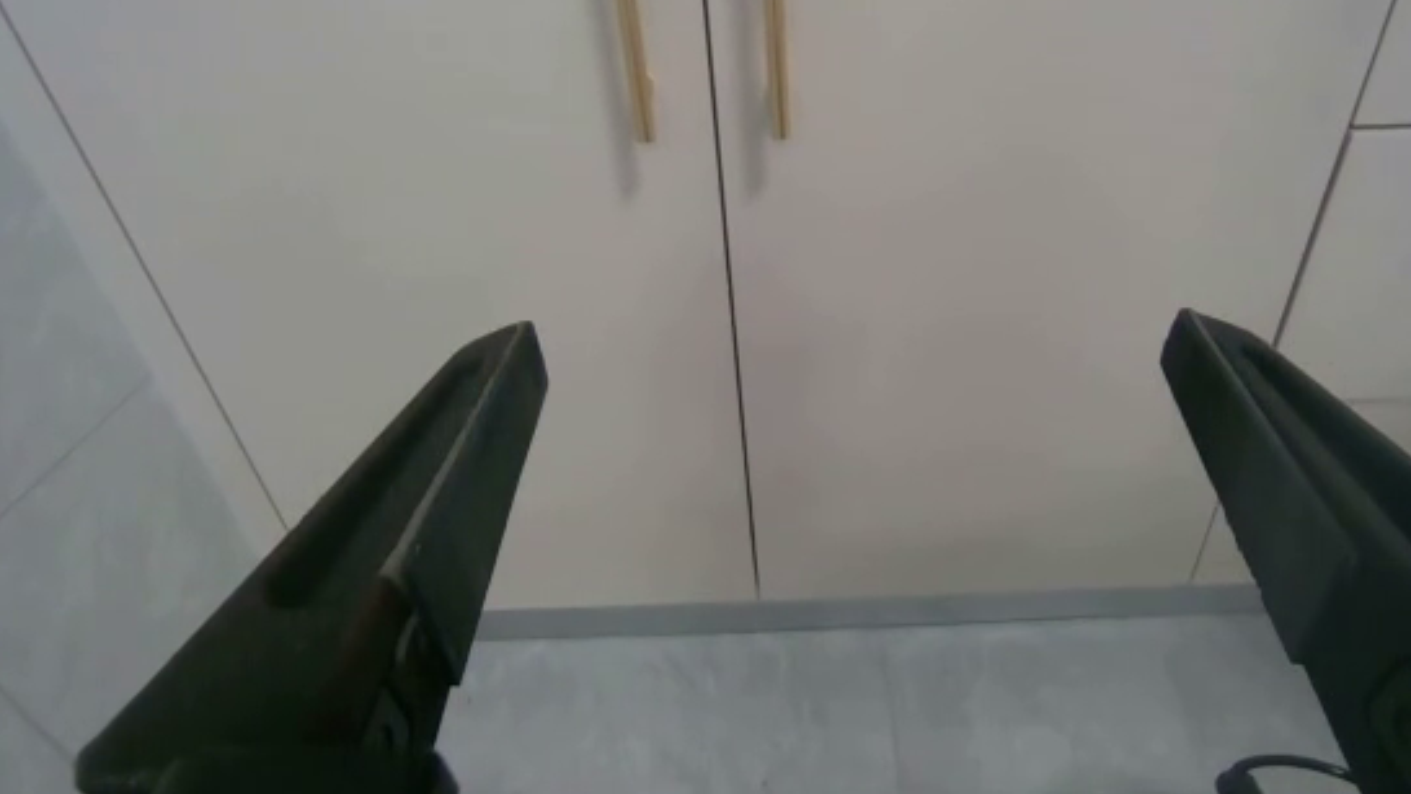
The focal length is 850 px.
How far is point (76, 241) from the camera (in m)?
0.570
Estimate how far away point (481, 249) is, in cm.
57.2
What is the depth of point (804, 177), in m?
0.545
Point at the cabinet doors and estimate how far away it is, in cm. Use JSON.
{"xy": [1032, 244], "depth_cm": 57.7}
